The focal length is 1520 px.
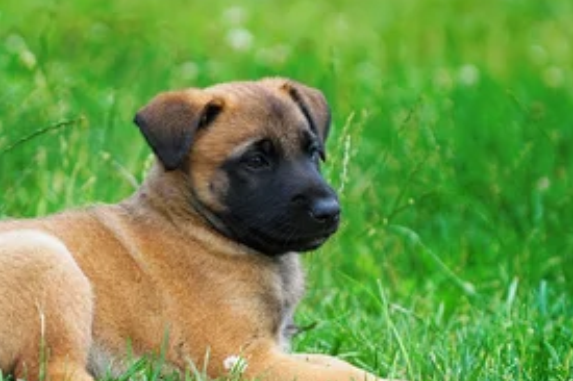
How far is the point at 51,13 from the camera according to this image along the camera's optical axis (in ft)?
21.5

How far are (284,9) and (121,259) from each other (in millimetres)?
5148

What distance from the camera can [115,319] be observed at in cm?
464

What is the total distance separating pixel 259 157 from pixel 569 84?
11.5 feet

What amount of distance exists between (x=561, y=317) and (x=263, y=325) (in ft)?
3.89

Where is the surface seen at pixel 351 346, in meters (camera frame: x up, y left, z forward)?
(-0.53, -0.22, 5.19)

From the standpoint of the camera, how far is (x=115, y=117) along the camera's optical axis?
21.8 ft

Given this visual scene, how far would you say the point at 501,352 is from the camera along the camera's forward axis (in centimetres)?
499

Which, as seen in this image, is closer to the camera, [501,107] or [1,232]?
[1,232]

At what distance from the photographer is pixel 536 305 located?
5528mm

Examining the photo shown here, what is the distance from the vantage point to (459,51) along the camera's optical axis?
892 centimetres

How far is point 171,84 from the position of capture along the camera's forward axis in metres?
7.29

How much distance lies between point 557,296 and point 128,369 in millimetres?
1935

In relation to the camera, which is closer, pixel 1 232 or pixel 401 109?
pixel 1 232

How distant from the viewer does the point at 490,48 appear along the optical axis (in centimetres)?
902

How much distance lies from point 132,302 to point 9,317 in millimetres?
485

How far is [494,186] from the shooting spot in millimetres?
6523

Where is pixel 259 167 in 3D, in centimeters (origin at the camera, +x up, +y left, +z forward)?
(7, 9, 486)

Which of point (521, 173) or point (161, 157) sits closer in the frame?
point (161, 157)

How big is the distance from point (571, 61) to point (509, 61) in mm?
350

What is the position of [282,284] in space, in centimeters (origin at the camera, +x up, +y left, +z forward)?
(-31, 1, 495)
